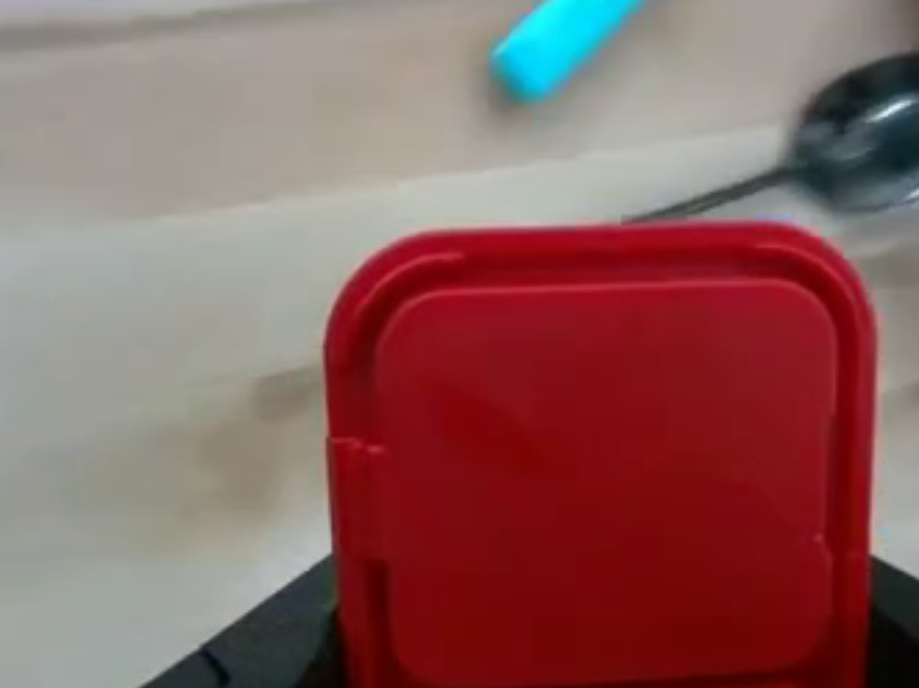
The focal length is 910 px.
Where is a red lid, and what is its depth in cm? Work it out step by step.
Location: (602, 558)
Endpoints: (338, 564), (867, 564)
Span in pixels = 867 − 338 = 529 px
Physical span ≈ 4.6 cm
Depth = focal length × physical span / span in pixels = 910 × 4.6 / 529 = 7.9 cm
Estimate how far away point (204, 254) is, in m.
0.229
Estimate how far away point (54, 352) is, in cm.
21.9
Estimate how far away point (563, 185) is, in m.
0.258
